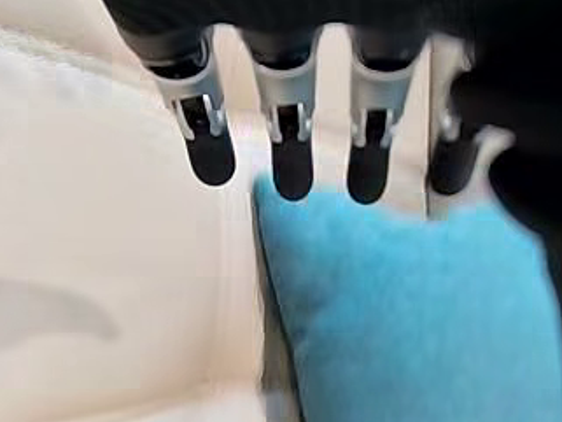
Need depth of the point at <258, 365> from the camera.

around 32.1 centimetres

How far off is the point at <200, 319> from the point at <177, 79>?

around 17.7 centimetres

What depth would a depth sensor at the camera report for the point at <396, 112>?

around 12.2 centimetres

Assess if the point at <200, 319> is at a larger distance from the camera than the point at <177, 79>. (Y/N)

Y

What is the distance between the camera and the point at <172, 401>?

around 28.5 centimetres

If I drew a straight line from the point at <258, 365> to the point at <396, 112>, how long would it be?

around 23.2 centimetres

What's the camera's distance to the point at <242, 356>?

around 31.5 centimetres

